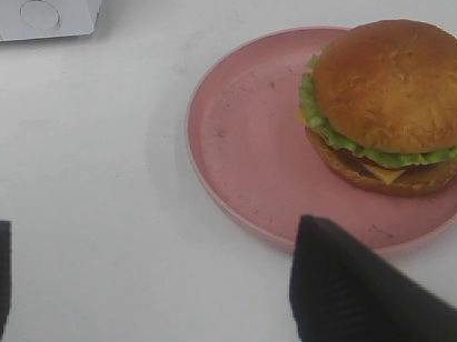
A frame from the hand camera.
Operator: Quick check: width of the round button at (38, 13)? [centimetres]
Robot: 3.5
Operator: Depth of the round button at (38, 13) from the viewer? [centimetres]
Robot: 51.0
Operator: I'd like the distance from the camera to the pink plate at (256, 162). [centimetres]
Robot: 42.4
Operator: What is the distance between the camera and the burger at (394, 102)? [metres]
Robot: 0.335
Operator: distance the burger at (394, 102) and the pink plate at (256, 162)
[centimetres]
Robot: 11.9
